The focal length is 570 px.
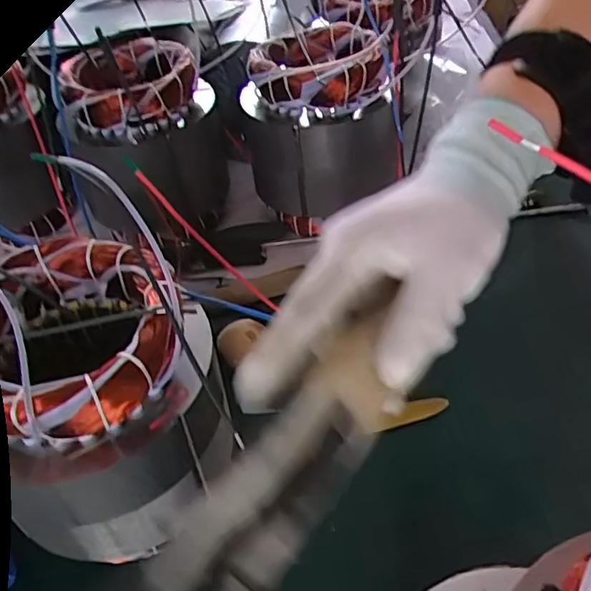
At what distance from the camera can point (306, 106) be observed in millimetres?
532

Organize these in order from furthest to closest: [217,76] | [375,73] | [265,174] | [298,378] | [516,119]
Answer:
[217,76], [265,174], [375,73], [516,119], [298,378]

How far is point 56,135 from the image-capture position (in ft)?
1.762

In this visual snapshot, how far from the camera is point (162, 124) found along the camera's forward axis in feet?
1.804

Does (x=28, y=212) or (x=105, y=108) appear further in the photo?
(x=28, y=212)

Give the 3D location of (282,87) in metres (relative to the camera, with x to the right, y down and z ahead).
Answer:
(-0.011, -0.188, 0.515)

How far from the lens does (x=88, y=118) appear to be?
20.78 inches

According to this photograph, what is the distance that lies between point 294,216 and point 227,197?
0.089 m

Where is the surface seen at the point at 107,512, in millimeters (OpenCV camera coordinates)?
(-105, 121, 317)

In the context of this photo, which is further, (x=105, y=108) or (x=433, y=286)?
(x=105, y=108)

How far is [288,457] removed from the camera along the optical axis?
0.197m

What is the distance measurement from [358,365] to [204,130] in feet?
1.318

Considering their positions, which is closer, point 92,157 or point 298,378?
point 298,378

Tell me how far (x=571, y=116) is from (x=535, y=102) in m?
0.022

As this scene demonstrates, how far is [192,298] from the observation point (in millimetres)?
372

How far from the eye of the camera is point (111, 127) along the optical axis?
0.538 metres

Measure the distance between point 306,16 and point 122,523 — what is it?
75.6 centimetres

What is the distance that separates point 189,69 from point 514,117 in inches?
13.93

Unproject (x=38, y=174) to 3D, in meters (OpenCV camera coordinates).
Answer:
(-0.263, -0.125, 0.585)

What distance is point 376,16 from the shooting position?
0.642m

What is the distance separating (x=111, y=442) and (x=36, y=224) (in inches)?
16.41

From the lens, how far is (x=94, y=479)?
29.9cm

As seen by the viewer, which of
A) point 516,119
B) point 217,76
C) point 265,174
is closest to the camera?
point 516,119
